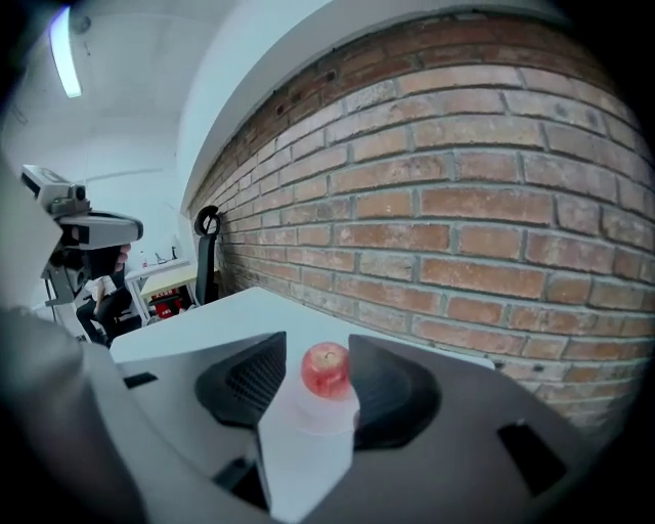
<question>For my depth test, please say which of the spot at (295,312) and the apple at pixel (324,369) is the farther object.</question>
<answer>The spot at (295,312).</answer>
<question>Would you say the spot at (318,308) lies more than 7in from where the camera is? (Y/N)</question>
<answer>Y.</answer>
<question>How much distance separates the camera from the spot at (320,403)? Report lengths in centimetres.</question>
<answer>18.4cm.</answer>
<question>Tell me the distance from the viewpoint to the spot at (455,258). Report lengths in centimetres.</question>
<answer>21.0cm.</answer>
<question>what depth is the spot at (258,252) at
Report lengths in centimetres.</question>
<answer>59.5cm.</answer>
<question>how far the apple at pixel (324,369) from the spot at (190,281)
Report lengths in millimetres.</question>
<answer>1156mm.</answer>
